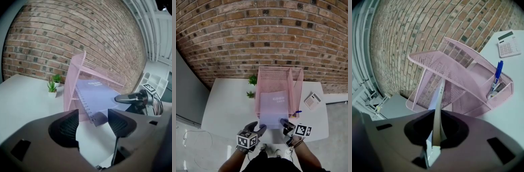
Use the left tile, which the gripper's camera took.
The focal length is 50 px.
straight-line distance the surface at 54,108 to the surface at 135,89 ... 254.7 cm
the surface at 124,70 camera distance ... 80.0 cm
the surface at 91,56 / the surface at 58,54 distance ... 32.1 cm
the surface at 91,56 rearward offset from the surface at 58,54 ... 10.6 cm
